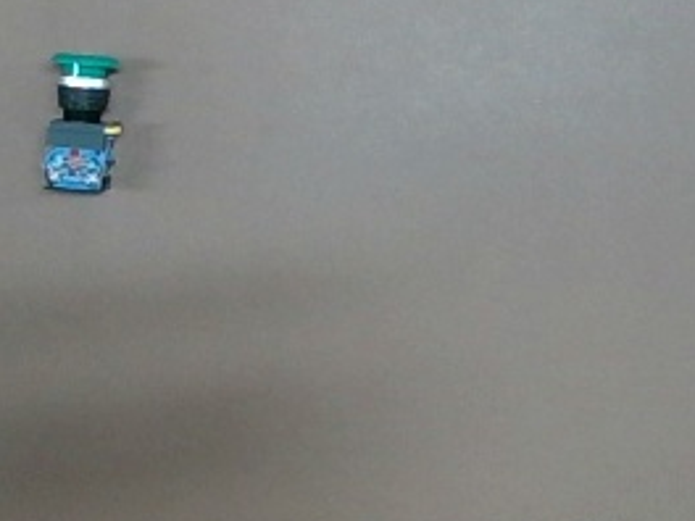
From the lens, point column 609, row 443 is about 63 cm away.
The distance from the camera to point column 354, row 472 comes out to 63 cm.
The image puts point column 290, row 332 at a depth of 62 cm.
